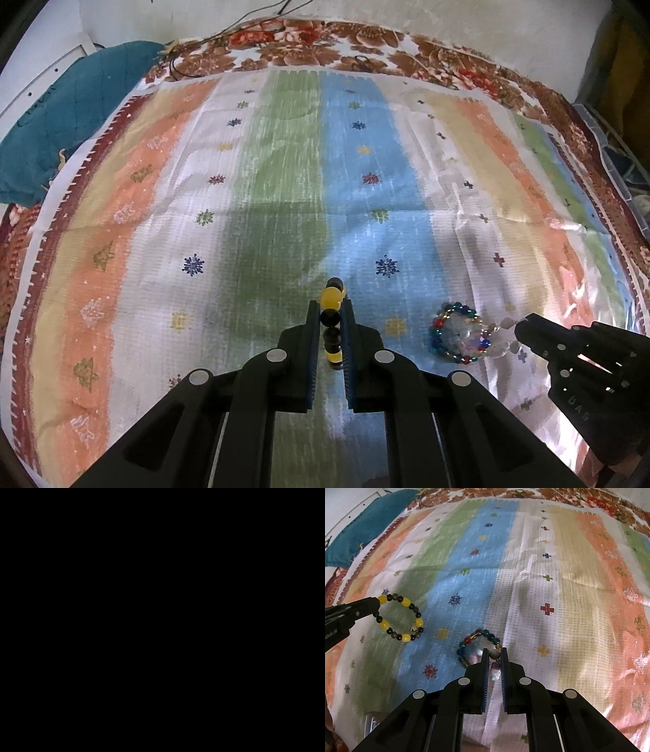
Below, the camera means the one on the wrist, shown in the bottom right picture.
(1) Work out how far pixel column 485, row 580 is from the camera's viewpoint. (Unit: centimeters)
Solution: Approximately 23.4 cm
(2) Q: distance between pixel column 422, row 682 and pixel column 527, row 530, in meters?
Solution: Approximately 0.363 m
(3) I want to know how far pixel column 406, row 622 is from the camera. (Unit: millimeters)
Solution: Approximately 226 mm
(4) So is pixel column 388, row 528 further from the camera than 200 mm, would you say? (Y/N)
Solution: Y
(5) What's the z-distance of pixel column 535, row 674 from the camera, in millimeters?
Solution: Approximately 159 mm
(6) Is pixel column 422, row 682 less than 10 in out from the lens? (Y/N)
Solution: Y
